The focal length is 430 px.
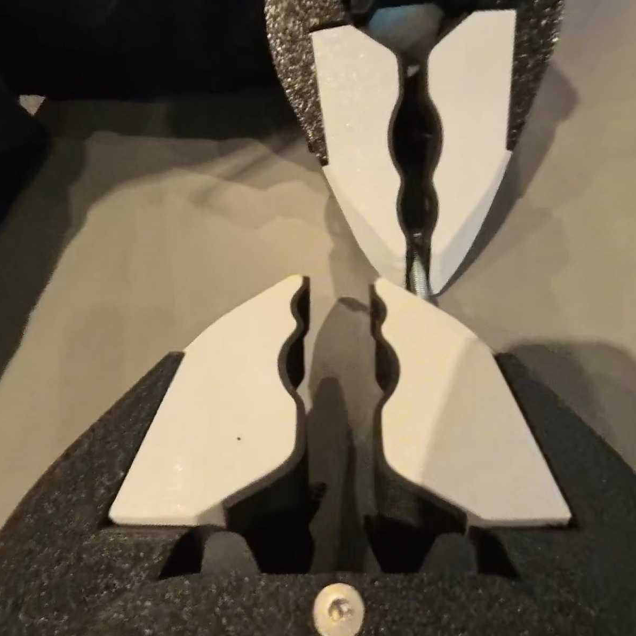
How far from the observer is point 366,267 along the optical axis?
180 millimetres

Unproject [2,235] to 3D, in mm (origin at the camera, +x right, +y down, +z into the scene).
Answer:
(-167, -44, 238)

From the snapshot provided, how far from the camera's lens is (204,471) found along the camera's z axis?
2.73 inches

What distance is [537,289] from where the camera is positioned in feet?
0.521

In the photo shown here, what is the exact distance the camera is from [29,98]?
0.296 m

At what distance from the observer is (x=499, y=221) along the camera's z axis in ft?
0.576

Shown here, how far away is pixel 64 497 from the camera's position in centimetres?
6.7

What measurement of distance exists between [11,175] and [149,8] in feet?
0.377

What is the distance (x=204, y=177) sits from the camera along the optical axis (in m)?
0.225

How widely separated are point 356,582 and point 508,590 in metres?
0.018

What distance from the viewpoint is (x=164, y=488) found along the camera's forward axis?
2.65 inches

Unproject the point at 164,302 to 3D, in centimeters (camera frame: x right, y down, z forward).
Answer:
(-6.8, -0.7, 19.5)

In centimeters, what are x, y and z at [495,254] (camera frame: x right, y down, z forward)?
(7.2, -2.5, 16.9)

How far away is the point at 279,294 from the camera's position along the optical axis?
115 mm
